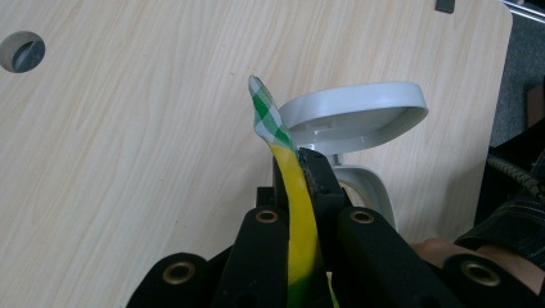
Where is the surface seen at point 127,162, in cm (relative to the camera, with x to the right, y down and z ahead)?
(-14.8, 0.8, 28.4)

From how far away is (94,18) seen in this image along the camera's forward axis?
0.31 meters

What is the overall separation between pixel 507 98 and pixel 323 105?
4.022 ft

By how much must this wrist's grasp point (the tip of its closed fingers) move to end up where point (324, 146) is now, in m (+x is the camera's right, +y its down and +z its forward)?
(0.024, -0.012, 0.069)

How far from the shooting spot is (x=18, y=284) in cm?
26.1

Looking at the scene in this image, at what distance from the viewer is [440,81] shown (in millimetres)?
312

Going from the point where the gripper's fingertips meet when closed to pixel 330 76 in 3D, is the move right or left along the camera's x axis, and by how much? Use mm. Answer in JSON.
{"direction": "right", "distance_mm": 55}

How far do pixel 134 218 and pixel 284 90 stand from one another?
0.20 m

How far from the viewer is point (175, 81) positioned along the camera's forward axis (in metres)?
0.30

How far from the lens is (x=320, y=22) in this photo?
1.047ft

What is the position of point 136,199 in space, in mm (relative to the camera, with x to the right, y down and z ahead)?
(-136, 45, 278)

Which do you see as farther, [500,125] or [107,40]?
[500,125]

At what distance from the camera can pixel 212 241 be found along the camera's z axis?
0.897ft

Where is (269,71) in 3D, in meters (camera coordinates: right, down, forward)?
(-0.003, -0.091, 0.307)

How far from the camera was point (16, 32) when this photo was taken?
0.30 meters

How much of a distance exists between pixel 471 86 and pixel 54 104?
1.495 ft

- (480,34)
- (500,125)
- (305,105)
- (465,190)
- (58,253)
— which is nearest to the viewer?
(305,105)

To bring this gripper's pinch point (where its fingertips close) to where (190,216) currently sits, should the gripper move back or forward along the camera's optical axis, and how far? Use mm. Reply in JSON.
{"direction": "forward", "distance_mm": 163}

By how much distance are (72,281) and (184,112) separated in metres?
0.19

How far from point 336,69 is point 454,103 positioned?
5.39 inches

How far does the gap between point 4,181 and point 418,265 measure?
0.37m

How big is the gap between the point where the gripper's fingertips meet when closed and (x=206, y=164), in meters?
0.19

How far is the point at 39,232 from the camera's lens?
26.9 cm

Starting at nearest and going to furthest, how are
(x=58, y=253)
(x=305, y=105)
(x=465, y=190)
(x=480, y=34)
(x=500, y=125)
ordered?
(x=305, y=105) < (x=58, y=253) < (x=465, y=190) < (x=480, y=34) < (x=500, y=125)

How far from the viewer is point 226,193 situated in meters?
0.28

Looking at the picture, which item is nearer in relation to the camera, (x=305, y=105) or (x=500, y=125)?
(x=305, y=105)

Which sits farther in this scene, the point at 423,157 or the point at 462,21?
the point at 462,21
